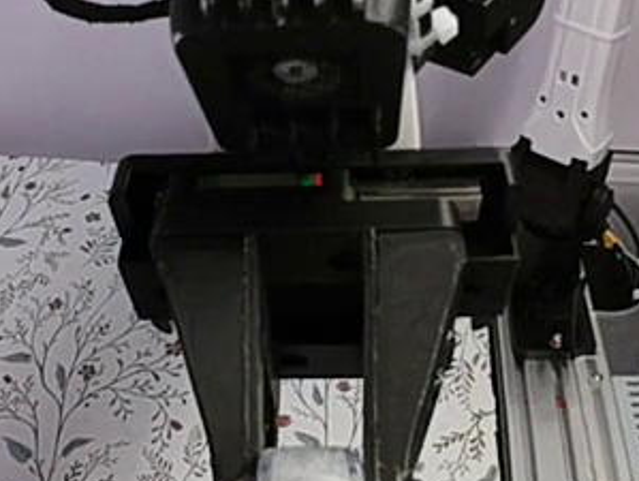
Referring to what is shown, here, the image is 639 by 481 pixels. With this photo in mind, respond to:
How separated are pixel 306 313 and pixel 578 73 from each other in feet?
1.212

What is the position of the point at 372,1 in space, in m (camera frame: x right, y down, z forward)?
(0.007, -0.033, 0.096)

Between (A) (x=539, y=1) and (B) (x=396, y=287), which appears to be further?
(A) (x=539, y=1)

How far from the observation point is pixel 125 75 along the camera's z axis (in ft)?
2.642

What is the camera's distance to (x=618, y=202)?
732 millimetres

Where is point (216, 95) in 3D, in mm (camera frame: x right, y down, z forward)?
(-17, -23, 115)

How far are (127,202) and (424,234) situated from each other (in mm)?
72

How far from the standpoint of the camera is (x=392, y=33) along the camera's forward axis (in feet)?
0.323

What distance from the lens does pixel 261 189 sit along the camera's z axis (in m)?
0.168

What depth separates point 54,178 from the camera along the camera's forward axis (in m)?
0.779

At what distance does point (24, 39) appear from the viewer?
78.8cm

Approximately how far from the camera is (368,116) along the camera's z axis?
12.4 centimetres

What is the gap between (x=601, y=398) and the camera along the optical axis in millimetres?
535

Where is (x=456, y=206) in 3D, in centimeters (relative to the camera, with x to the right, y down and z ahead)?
(3.1, -0.8, 16.5)

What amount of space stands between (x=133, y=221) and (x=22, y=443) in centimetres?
41.2

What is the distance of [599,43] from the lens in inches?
18.14

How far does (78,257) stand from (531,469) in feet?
1.475

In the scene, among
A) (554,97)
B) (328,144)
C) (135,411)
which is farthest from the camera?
(135,411)

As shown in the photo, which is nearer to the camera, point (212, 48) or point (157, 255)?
point (212, 48)

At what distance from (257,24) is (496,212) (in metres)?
0.101

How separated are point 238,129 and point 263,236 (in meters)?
0.037

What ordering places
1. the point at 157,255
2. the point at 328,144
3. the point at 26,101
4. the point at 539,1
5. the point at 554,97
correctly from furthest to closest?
1. the point at 26,101
2. the point at 554,97
3. the point at 539,1
4. the point at 157,255
5. the point at 328,144

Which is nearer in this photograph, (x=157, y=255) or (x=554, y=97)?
(x=157, y=255)
